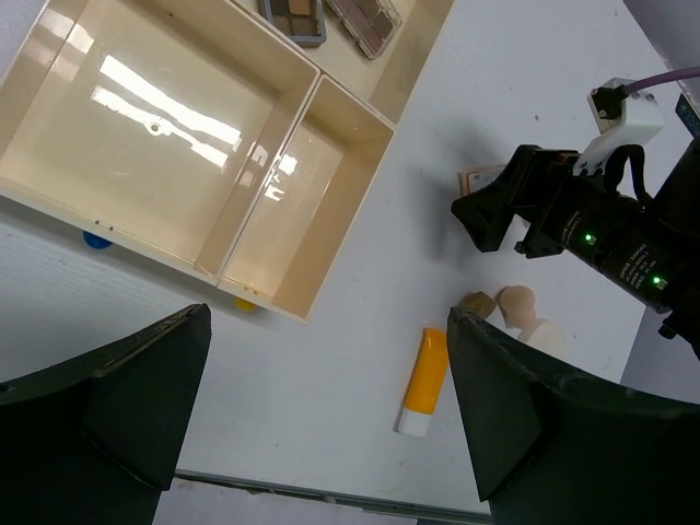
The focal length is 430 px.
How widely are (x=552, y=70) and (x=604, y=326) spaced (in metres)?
0.378

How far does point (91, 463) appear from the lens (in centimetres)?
8.1

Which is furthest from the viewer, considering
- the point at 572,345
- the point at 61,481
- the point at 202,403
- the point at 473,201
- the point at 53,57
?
the point at 572,345

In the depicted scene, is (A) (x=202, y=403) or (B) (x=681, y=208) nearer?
(B) (x=681, y=208)

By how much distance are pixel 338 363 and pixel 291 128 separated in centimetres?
23.1

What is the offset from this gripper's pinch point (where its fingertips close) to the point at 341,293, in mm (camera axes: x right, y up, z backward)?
(5, -9, -266)

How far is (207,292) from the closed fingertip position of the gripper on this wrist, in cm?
23.0

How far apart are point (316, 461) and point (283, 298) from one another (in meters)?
0.181

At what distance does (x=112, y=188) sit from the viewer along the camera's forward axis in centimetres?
30.8

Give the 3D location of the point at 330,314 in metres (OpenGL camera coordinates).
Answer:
(-0.010, -0.046, -0.412)

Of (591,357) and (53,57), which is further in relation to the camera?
(591,357)

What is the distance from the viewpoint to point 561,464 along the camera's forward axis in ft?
0.233

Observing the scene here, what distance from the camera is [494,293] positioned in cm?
51.7

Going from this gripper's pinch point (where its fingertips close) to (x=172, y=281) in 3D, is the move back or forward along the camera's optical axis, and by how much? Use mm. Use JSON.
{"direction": "forward", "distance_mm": 190}

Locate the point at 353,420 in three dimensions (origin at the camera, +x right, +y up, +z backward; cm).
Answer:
(1.2, -15.8, -44.2)

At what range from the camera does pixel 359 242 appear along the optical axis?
1.368 feet

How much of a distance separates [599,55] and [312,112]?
1.426 feet

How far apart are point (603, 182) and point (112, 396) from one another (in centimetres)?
39.2

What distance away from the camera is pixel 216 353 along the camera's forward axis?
36.4 centimetres

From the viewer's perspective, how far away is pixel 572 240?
1.155 feet

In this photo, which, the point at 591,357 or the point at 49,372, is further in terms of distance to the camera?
the point at 591,357

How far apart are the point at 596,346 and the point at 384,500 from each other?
398 mm

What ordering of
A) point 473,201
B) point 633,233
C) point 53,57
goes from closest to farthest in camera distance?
point 53,57
point 633,233
point 473,201

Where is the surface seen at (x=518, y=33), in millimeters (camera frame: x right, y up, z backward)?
(200, 264, -481)

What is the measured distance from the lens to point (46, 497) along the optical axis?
71 millimetres

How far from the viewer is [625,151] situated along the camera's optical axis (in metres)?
0.336

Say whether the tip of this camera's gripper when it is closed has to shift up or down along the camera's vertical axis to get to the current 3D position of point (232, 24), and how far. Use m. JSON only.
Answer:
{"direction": "up", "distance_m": 0.180}
